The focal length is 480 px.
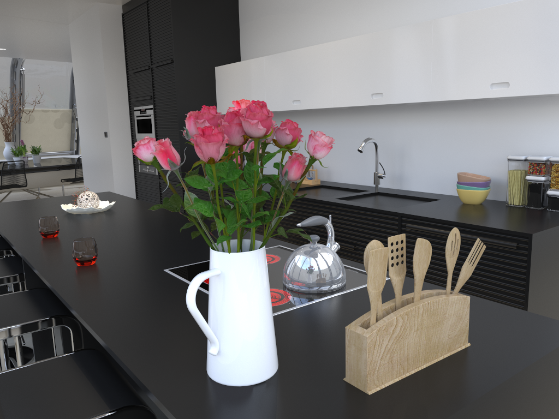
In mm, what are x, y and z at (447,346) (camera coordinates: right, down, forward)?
(393, 322, 1134)

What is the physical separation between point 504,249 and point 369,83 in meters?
1.69

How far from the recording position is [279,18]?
16.0ft

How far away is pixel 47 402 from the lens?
1187 mm

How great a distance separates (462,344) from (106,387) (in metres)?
0.90

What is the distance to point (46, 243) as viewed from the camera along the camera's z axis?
2.36 meters

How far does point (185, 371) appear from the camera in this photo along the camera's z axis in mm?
1089

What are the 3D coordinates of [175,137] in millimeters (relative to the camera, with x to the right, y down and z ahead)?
(-1128, -785, 5253)

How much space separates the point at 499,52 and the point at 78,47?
230 inches

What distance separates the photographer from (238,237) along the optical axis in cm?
98

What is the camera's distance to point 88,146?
275 inches

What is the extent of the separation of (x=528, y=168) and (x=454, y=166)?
2.06 ft

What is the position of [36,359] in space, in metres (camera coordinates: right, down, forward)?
(-1.13, 0.69, 2.24)

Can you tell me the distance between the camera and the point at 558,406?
1.21 m

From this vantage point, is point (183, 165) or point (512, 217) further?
point (183, 165)

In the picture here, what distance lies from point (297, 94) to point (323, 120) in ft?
1.35

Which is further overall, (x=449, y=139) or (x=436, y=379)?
(x=449, y=139)

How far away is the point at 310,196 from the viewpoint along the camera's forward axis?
3.64 meters

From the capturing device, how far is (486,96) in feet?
9.45

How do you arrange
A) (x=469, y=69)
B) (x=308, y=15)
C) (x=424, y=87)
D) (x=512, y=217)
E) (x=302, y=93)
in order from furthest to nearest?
(x=308, y=15) > (x=302, y=93) > (x=424, y=87) > (x=469, y=69) > (x=512, y=217)

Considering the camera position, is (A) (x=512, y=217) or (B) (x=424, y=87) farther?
(B) (x=424, y=87)

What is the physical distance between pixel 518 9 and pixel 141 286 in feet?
8.11

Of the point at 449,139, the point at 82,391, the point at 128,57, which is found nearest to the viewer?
the point at 82,391
